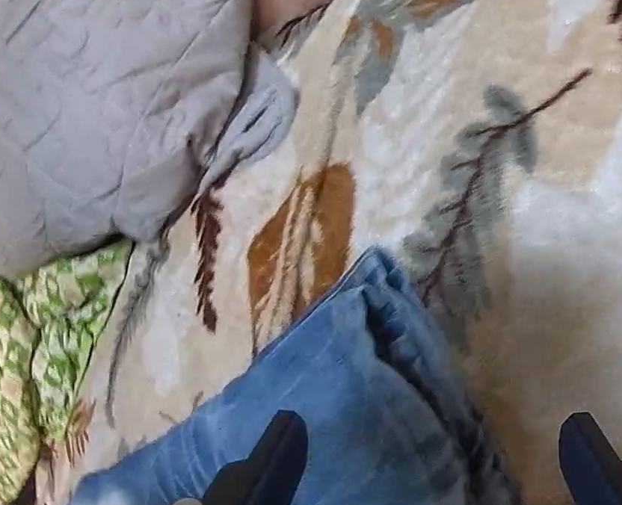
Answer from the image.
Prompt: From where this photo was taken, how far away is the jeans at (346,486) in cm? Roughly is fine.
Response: 18 cm.

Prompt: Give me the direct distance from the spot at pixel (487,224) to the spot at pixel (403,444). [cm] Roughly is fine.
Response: 10 cm.

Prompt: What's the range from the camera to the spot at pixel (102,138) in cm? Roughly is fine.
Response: 36 cm.

